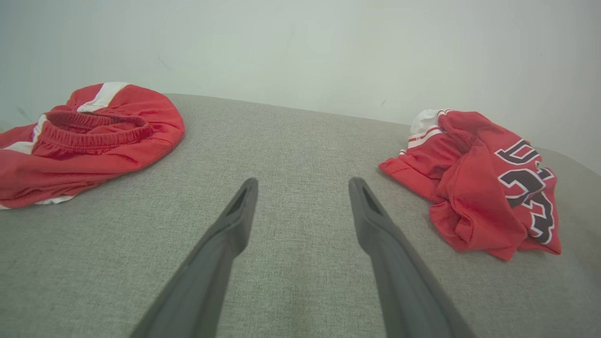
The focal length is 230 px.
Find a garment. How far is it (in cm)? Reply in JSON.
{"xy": [468, 163], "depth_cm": 23.0}
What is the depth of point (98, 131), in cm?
24.3
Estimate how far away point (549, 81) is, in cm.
59.0
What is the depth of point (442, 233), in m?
0.222
